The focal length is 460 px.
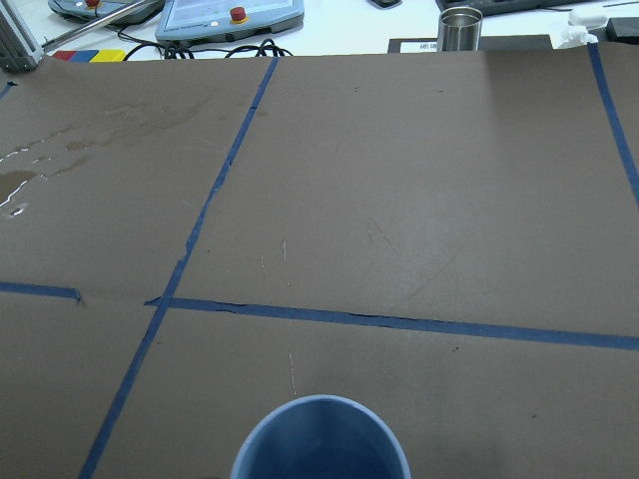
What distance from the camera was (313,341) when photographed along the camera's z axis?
0.353 m

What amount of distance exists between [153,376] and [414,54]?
49.2 cm

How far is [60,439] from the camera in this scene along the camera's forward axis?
0.327m

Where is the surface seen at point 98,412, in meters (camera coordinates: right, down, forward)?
(-0.162, 0.128, 0.337)

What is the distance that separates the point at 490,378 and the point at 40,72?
2.451ft

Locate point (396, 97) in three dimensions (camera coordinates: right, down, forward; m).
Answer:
(0.090, -0.166, 0.545)

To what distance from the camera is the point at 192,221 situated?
454 millimetres

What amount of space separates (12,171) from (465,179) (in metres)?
0.516

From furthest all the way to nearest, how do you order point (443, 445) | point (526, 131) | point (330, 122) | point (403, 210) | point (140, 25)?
1. point (140, 25)
2. point (330, 122)
3. point (526, 131)
4. point (403, 210)
5. point (443, 445)

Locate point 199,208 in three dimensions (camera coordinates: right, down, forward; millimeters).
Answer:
(-123, -30, 466)

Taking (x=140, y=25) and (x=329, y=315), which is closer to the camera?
(x=329, y=315)

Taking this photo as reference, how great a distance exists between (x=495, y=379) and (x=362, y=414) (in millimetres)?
146

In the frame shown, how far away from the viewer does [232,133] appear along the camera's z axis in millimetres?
541

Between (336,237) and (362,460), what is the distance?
0.694 ft

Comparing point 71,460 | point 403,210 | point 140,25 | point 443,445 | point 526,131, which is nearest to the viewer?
point 443,445

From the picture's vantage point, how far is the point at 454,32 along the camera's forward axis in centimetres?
60.5

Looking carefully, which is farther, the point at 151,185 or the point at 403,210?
the point at 151,185

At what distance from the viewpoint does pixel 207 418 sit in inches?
12.76

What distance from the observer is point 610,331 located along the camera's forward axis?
12.93 inches

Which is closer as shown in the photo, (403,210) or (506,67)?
(403,210)

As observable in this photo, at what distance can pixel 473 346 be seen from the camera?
0.334m

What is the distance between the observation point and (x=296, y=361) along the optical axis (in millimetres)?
344

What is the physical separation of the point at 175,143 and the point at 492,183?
35.4 cm
